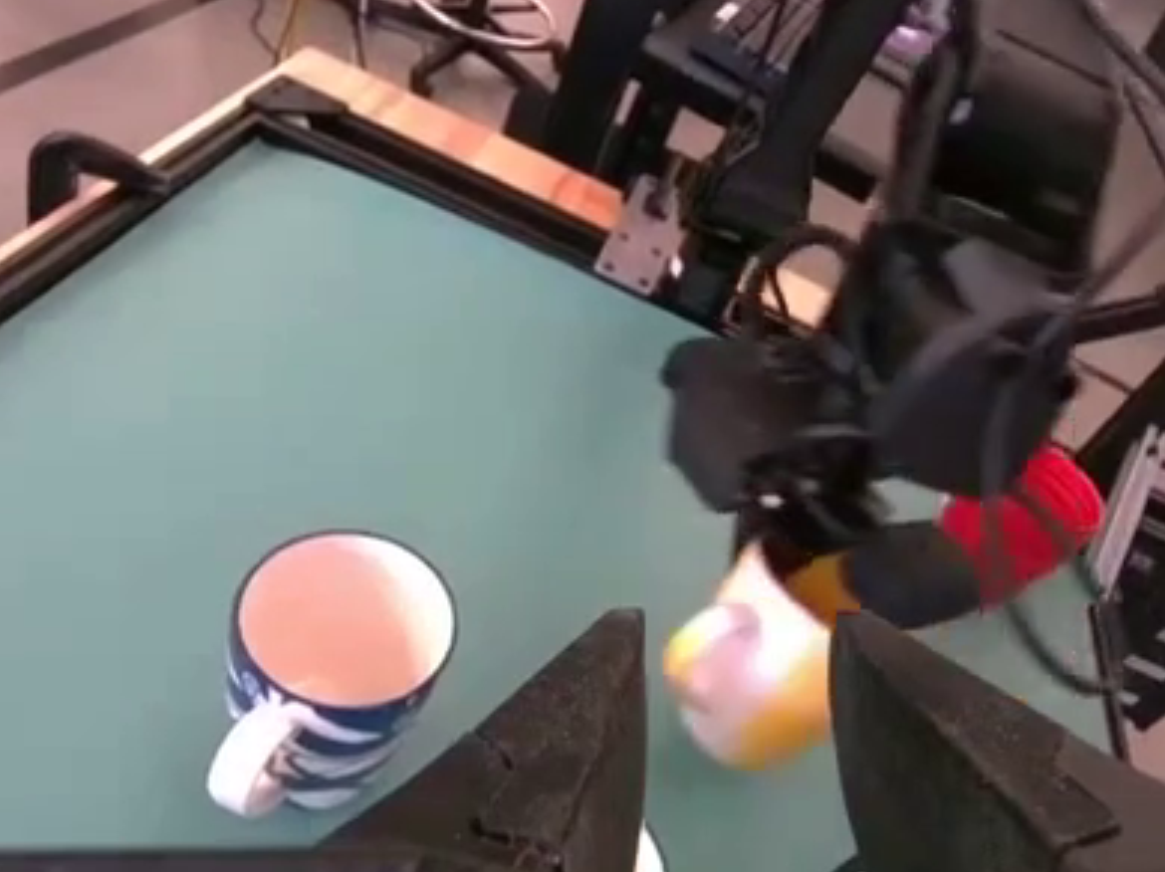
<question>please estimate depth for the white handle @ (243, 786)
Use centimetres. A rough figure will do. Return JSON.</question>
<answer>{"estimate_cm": 34}</answer>
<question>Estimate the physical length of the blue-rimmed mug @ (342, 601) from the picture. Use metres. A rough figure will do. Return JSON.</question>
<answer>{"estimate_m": 0.12}</answer>
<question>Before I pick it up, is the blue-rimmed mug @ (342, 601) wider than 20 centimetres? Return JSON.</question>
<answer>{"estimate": false}</answer>
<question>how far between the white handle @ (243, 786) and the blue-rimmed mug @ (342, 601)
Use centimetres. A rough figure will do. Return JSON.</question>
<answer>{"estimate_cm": 8}</answer>
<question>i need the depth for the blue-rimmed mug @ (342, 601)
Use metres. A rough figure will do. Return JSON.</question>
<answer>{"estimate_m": 0.38}</answer>
